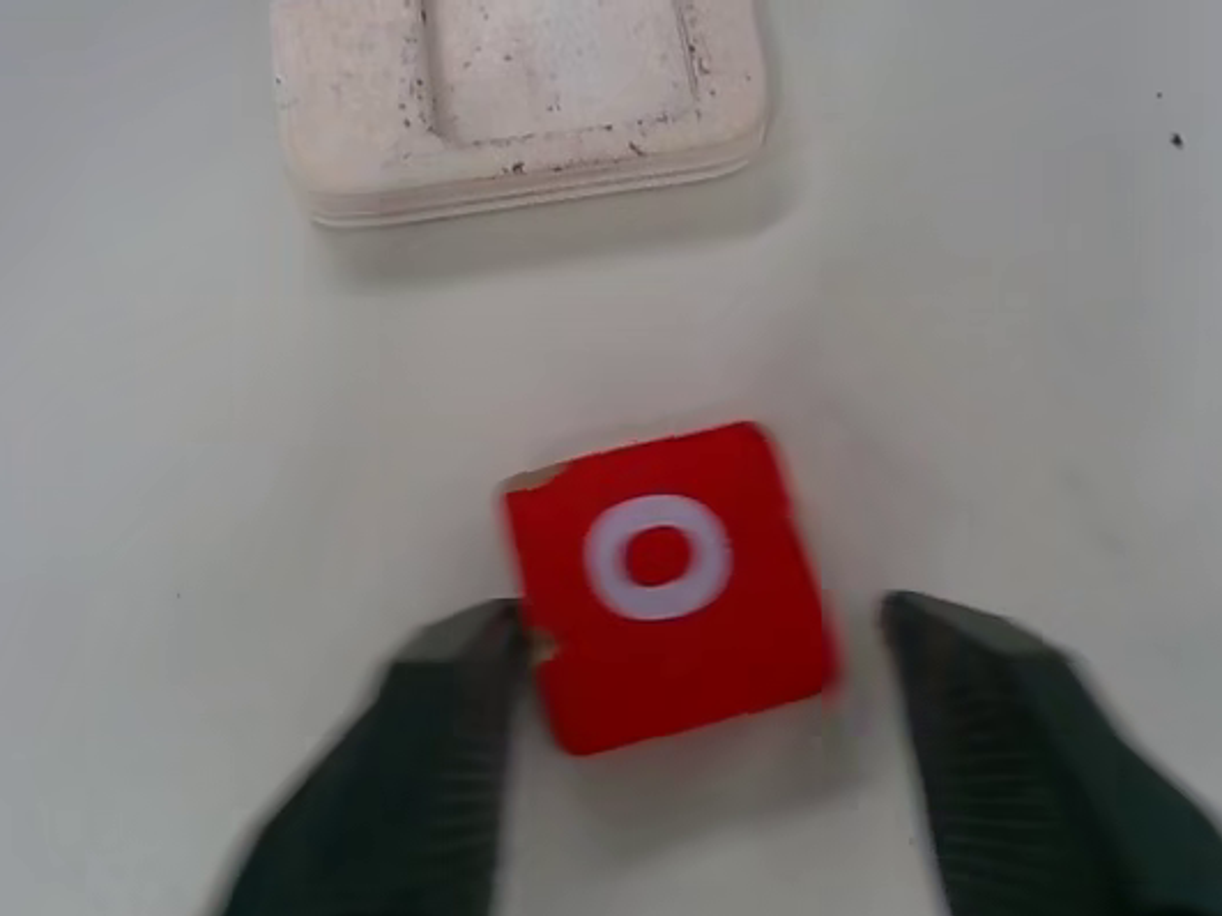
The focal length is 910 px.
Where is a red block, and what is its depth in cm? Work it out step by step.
Pixel: (666, 576)
Edges: (630, 448), (701, 724)
Span in pixels = sqrt((701 - 630)**2 + (724 - 448)**2) = 285 px
True span ~ 3.1 cm
Distance from the camera = focal length * true span / span in pixels = 910 * 3.1 / 285 = 9.9 cm
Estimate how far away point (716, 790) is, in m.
0.102
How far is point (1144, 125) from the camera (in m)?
0.122
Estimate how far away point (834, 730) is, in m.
0.104
